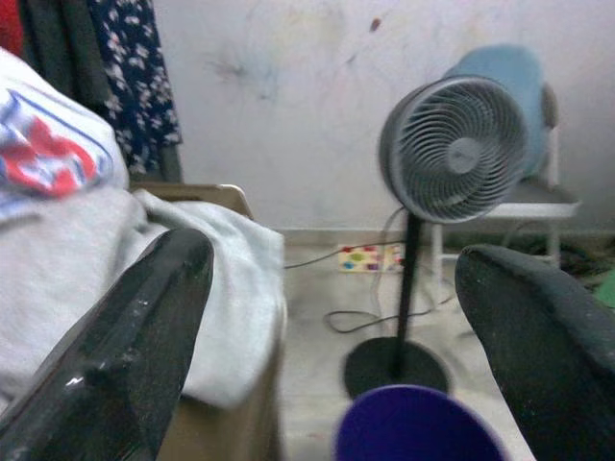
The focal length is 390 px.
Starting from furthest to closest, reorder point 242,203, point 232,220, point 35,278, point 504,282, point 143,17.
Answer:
point 143,17
point 242,203
point 232,220
point 35,278
point 504,282

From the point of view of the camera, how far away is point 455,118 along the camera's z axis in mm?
670

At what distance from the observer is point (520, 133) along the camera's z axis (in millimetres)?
694

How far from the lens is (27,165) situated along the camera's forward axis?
11.38 inches

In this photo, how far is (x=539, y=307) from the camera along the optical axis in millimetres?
69

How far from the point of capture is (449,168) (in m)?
0.692

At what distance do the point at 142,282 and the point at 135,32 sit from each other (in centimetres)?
118.6

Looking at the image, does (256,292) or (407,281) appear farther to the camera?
(407,281)

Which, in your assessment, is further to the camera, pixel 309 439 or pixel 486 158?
pixel 309 439

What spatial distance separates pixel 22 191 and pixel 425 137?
1.901ft

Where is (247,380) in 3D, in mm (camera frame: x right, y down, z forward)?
(-40, 100, 257)

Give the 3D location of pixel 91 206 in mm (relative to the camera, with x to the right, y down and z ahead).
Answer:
(-157, -17, 282)

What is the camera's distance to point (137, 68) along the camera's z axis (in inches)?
41.54

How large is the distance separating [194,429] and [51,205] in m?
0.190

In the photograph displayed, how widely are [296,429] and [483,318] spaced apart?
0.958 metres

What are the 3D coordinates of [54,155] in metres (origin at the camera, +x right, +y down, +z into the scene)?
(-0.202, -0.060, 0.309)

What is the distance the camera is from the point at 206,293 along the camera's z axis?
9.8 cm

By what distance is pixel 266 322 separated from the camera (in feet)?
0.932

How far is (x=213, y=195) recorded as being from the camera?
1.485 feet

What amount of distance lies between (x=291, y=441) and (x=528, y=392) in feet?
3.125

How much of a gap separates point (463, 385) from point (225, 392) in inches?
38.91

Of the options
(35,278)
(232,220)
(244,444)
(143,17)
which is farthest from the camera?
(143,17)

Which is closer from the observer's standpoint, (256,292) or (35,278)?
(35,278)
